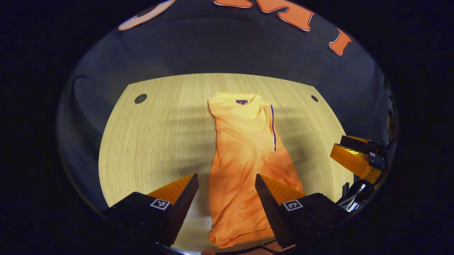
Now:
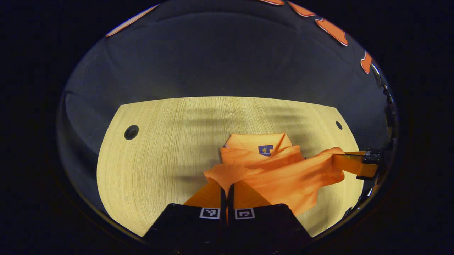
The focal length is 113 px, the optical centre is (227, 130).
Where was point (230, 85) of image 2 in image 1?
[216, 64]
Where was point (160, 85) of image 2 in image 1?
[165, 65]
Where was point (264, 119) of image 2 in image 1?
[241, 87]
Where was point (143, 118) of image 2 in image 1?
[150, 88]
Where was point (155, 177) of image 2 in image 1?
[158, 123]
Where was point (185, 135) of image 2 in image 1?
[183, 96]
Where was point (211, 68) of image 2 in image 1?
[203, 53]
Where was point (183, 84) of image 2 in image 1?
[183, 64]
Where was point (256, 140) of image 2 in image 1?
[234, 96]
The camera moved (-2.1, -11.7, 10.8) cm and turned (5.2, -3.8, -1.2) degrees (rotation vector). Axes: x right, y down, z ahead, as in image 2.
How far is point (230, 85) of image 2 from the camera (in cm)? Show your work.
Match in image 1: (216, 64)
Lens distortion: too large to triangulate
Depth ≈ 30.4 cm
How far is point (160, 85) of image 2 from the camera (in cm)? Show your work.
Match in image 1: (165, 65)
Lens distortion: too large to triangulate
Depth ≈ 26.5 cm
